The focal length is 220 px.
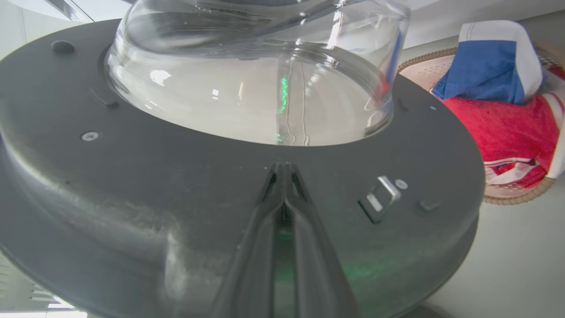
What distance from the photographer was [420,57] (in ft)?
1.353

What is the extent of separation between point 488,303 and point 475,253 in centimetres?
10.3

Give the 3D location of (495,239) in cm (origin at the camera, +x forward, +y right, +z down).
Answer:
(44.0, 45.2, 17.7)

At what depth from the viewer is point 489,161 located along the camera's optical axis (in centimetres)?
34.2

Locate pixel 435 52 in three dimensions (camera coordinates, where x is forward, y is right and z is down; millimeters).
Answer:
(389, 282, -187)

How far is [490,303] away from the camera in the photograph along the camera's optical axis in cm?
43.8

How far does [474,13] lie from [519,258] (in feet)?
1.520

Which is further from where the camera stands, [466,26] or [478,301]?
[478,301]

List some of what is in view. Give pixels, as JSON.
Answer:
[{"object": "glass bowl", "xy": [247, 88]}]

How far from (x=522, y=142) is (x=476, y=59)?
14.3 cm

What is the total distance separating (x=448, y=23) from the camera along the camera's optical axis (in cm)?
35.9

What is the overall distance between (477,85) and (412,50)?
0.575 ft

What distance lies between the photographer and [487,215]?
45.0 cm

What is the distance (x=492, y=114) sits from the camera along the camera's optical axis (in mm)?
321

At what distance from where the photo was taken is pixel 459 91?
1.189 feet

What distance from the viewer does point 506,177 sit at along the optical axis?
32.3cm

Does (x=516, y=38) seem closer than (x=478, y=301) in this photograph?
Yes
